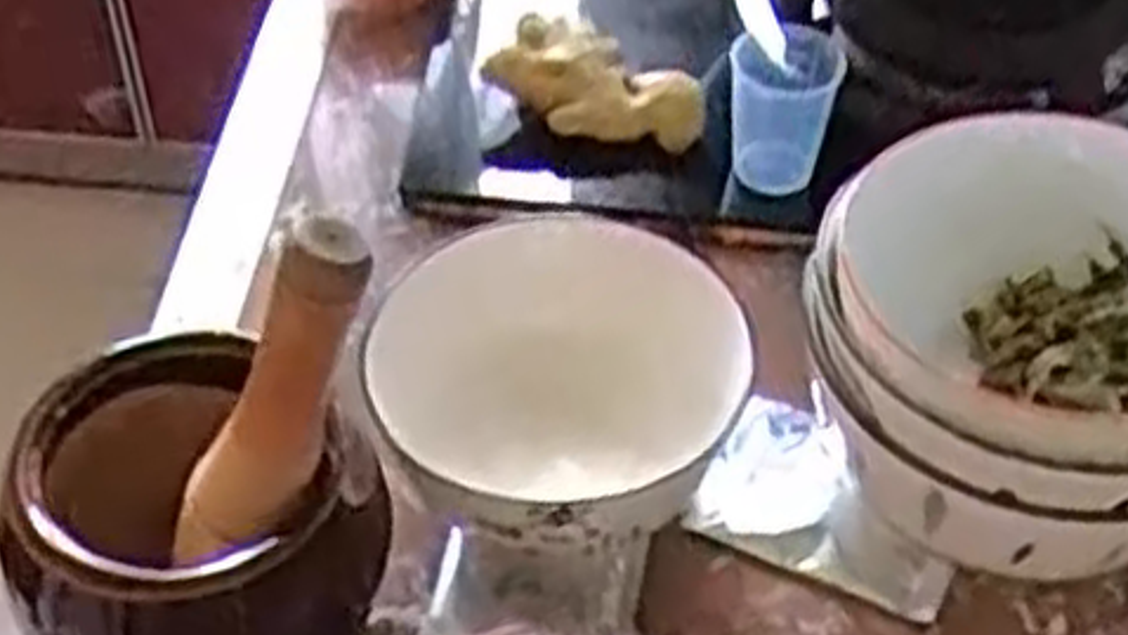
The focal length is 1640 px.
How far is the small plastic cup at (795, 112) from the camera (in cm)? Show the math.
Edge pixels: (789, 26), (789, 198)
Real span ≈ 7.0 cm
Apparent span = 198 − 26 = 172 px
Depth = focal length × real span ÷ apparent span = 1640 × 7.0 ÷ 172 = 66.7 cm
